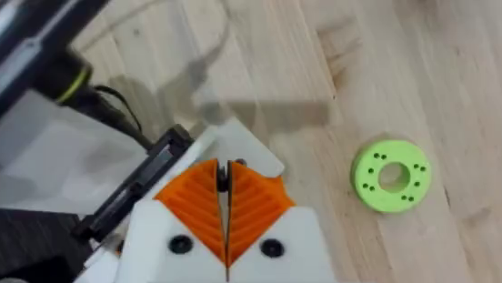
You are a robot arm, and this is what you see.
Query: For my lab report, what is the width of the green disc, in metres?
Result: 0.091 m
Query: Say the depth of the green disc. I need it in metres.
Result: 0.397 m
